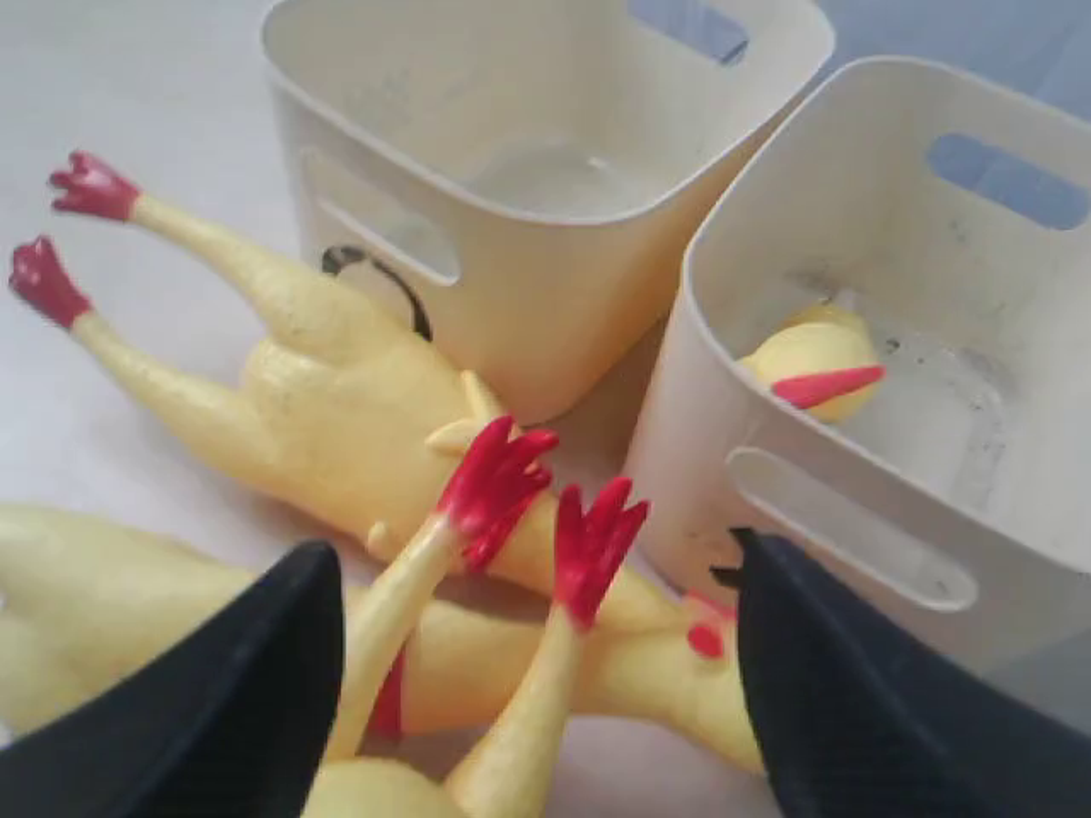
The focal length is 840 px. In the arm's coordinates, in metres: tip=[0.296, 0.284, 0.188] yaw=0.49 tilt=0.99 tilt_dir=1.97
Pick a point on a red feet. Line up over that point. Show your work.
Red feet: pixel (92, 186)
Where the gripper would land: (455, 786)
Error right in the picture ≈ -0.152 m
Error up in the picture ≈ 0.201 m
Picture right, in the arm's axes = (cos(yaw), sin(yaw)) = (cos(0.49), sin(0.49)) = (0.882, 0.471)
Picture up, in the arm's axes = (-sin(yaw), cos(yaw)) = (-0.471, 0.882)
Move = error right * picture right + error up * picture up = -0.152 * (0.882, 0.471) + 0.201 * (-0.471, 0.882) = (-0.229, 0.106) m
Target = tip + move = (0.296, 0.284) + (-0.229, 0.106) = (0.067, 0.390) m
Distance to move = sqrt((-0.229)^2 + 0.106^2) = 0.252 m
Lined up already (within 0.02 m)? 0.252 >= 0.02, so no
